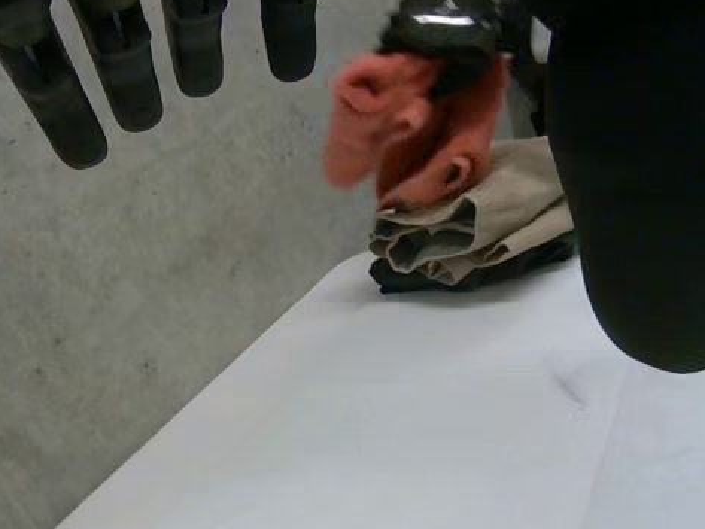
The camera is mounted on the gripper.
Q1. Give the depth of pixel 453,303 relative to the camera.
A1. 0.672 m.

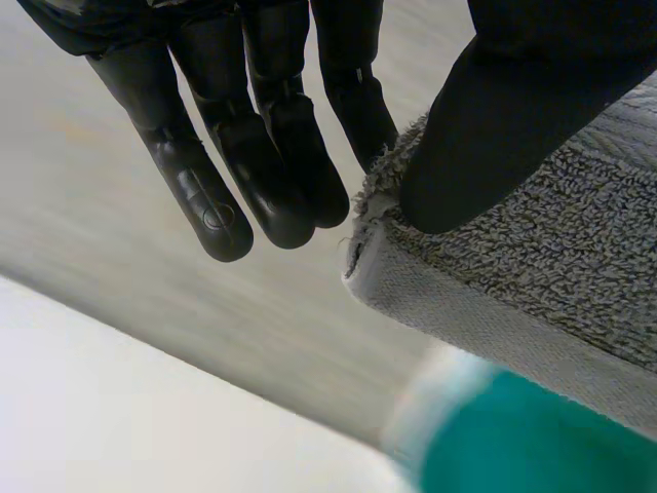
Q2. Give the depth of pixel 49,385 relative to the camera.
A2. 0.435 m.

